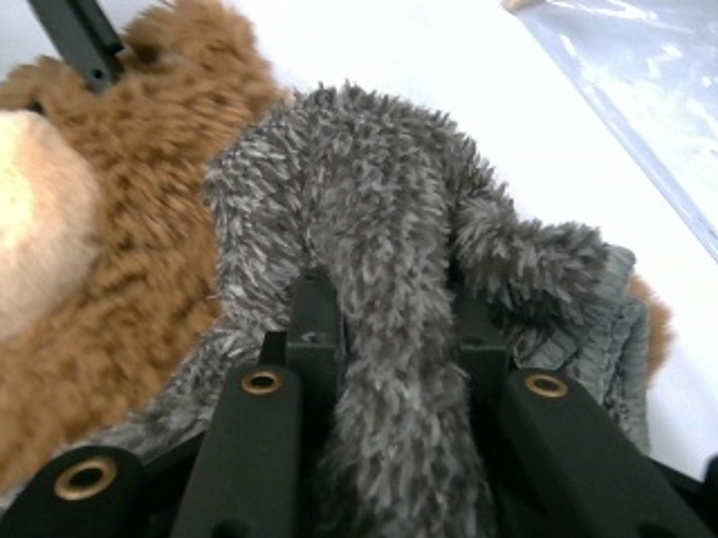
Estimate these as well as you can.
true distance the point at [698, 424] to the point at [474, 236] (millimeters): 139
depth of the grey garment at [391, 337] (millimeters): 75
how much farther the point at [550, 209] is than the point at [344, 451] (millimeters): 149
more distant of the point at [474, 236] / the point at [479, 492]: point at [474, 236]
